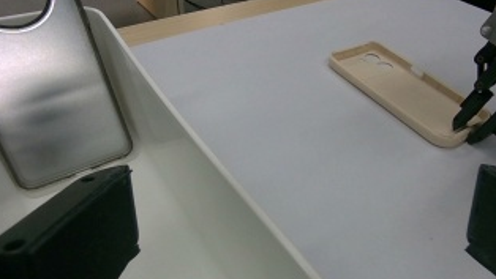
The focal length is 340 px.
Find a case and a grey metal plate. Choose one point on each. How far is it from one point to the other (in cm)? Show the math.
Case: at (403, 89), depth ≈ 37.1 cm
Grey metal plate: at (43, 95), depth ≈ 23.3 cm
Difference across the image ≈ 29.9 cm
Depth difference = 37.1 − 23.3 = 13.8 cm
Straight-line distance = √(difference across the image² + depth difference²) = √(29.9² + 13.8²) = 32.9 cm
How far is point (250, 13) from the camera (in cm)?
53.1
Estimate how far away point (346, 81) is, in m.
0.375
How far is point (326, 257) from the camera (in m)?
0.219
